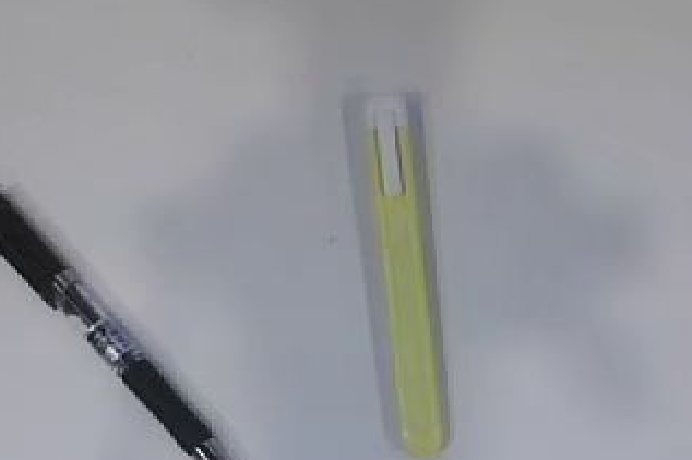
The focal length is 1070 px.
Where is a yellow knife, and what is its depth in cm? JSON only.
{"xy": [411, 271], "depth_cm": 37.4}
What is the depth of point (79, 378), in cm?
39.3
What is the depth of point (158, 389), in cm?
38.0
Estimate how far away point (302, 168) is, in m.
0.390
